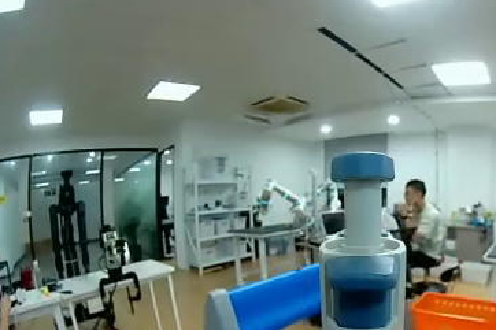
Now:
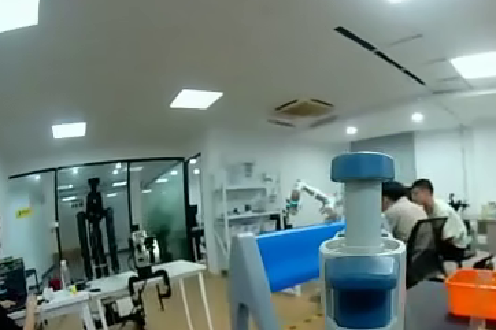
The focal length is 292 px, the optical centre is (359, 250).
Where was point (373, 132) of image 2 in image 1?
[348, 131]
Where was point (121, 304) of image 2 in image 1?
[91, 303]
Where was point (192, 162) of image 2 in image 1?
[165, 153]
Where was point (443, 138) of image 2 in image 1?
[417, 141]
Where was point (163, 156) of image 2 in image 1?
[137, 147]
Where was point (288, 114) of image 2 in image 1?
[264, 110]
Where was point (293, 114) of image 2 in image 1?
[269, 110]
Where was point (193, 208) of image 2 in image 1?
[164, 200]
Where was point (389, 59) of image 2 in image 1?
[370, 62]
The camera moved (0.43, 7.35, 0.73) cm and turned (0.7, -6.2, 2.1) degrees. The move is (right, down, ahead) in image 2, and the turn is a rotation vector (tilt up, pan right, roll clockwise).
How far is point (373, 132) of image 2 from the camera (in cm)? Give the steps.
Same point in image 1: (348, 131)
Lens distortion: too large to triangulate
Depth ≈ 568.9 cm
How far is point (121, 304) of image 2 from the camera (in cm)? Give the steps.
Same point in image 1: (91, 303)
Lens distortion: too large to triangulate
Depth ≈ 234.9 cm
